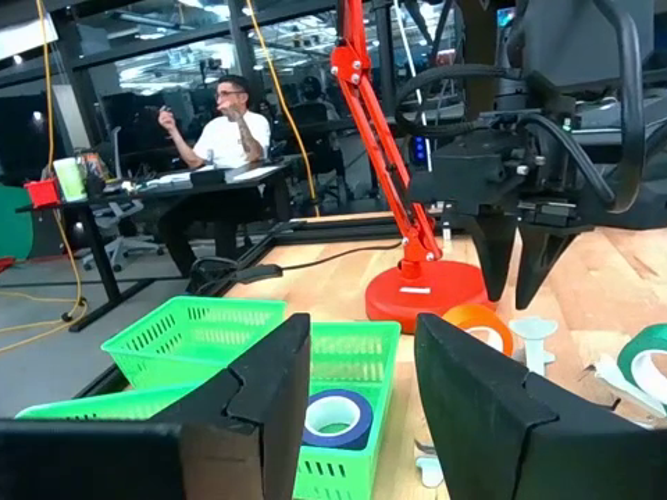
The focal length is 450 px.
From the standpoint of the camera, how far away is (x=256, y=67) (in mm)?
3283

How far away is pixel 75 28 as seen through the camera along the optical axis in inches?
138.08

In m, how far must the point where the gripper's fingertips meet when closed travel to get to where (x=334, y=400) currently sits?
0.264

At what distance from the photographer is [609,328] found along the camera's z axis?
441 mm

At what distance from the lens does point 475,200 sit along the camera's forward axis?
0.314 m

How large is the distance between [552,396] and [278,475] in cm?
4.4

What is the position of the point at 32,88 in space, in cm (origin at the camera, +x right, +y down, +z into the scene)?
(-244.4, -131.5, 355.3)

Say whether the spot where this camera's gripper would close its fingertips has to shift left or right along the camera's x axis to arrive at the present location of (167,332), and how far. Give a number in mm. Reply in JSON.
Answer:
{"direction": "left", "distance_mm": 189}

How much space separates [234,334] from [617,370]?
363mm

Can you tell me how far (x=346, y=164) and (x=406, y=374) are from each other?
282.4 centimetres

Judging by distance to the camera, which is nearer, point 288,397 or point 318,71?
point 288,397

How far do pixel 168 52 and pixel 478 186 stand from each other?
3.860 meters

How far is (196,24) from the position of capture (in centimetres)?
349.3

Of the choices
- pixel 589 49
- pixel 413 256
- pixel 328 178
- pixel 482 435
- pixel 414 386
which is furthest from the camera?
pixel 328 178

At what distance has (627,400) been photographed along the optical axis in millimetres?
342

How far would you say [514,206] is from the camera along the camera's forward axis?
327 mm

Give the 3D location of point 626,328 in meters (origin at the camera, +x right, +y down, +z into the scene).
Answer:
(0.282, 0.076, 0.439)

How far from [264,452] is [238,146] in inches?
98.82

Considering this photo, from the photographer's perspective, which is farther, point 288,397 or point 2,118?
point 2,118

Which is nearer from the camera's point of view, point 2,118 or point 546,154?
point 546,154

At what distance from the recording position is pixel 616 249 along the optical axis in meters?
0.621

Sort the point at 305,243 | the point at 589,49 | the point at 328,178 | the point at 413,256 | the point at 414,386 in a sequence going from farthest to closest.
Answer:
the point at 328,178
the point at 305,243
the point at 413,256
the point at 414,386
the point at 589,49

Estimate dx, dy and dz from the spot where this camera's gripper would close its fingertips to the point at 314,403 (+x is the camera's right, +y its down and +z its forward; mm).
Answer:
(-22, 100, 241)

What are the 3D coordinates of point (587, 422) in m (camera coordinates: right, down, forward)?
(0.032, 0.022, 0.057)

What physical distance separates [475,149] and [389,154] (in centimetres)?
22.8

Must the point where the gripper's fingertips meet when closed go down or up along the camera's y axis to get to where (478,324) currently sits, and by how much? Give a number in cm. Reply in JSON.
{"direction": "down", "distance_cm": 4.4}

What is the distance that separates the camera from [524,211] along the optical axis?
0.327 m
